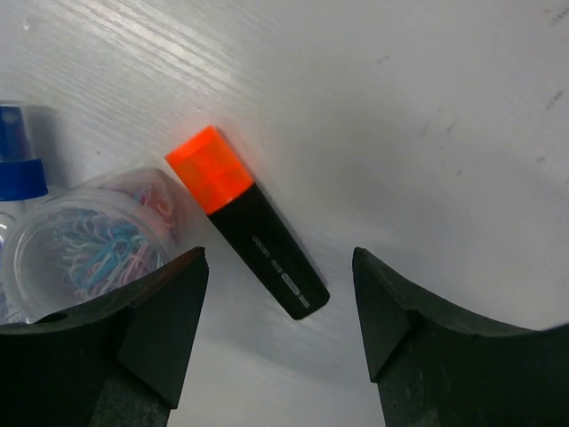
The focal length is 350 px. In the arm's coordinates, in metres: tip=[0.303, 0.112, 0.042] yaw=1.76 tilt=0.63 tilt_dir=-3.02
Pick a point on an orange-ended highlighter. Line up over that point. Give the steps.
Orange-ended highlighter: at (253, 235)
Where the gripper would land: (278, 242)
Error right in the picture ≈ -0.011 m
Error up in the picture ≈ 0.004 m
Picture right, in the arm's axes = (cos(yaw), sin(yaw)) = (cos(1.76), sin(1.76)) = (-0.188, 0.982)
Picture up, in the arm's axes = (-sin(yaw), cos(yaw)) = (-0.982, -0.188)
Move = error right * picture right + error up * picture up = -0.011 * (-0.188, 0.982) + 0.004 * (-0.982, -0.188) = (-0.002, -0.012) m
New position = tip + move = (0.303, 0.112) + (-0.002, -0.012) = (0.301, 0.100) m
Length of the move = sqrt((-0.002)^2 + (-0.012)^2) = 0.012 m
Lined up already (within 0.02 m)? 0.012 < 0.02, so yes
